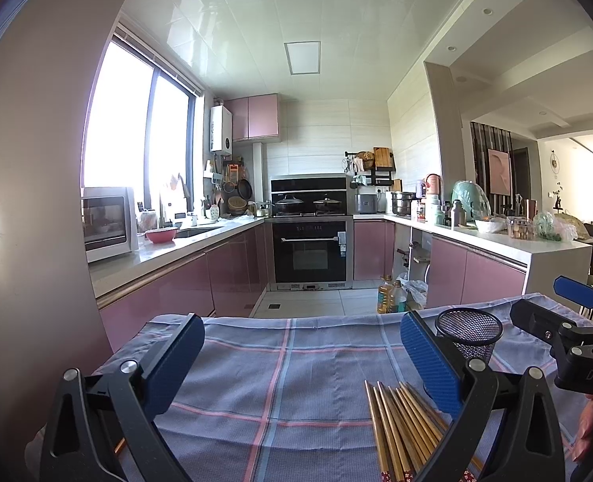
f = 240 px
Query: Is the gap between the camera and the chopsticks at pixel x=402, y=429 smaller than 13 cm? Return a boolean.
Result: false
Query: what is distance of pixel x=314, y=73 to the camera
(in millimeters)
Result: I'd say 2061 mm.
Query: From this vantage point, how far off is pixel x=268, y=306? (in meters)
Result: Maybe 2.220 m.
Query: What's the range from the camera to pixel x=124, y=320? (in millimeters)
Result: Pixel x=124, y=320 sits about 519 mm away.
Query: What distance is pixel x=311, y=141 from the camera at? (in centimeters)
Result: Depth: 283.9 cm.
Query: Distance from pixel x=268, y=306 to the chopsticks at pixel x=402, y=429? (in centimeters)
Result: Around 211.7 cm, point to point.
